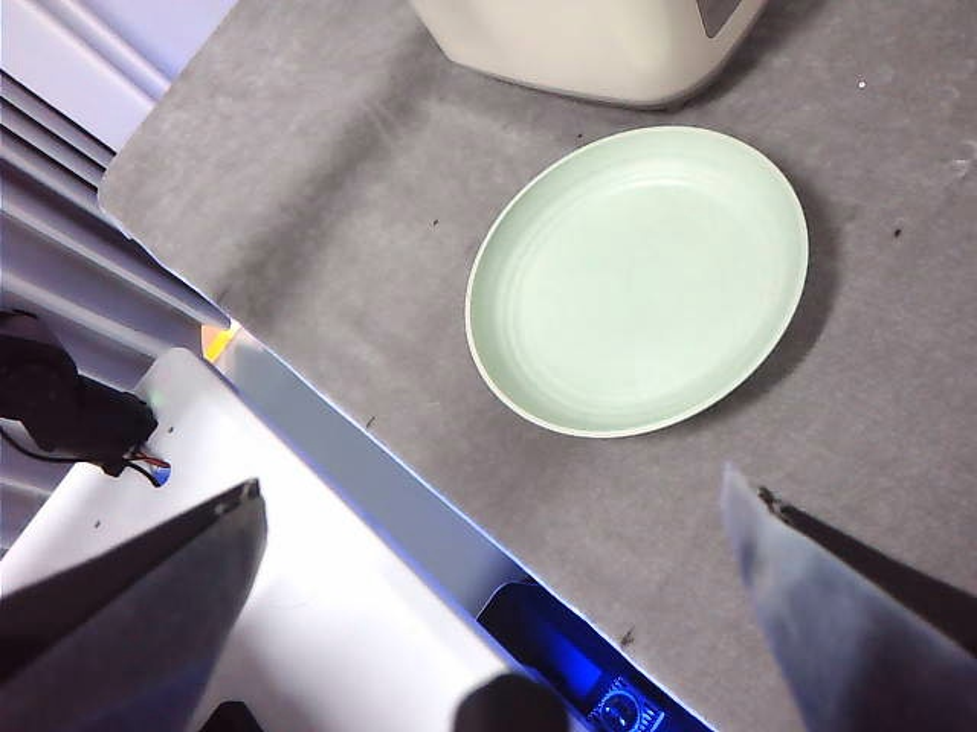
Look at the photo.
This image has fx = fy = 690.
In the left-right direction, the plate at (635, 281) is displaced from the claw by three inches right.
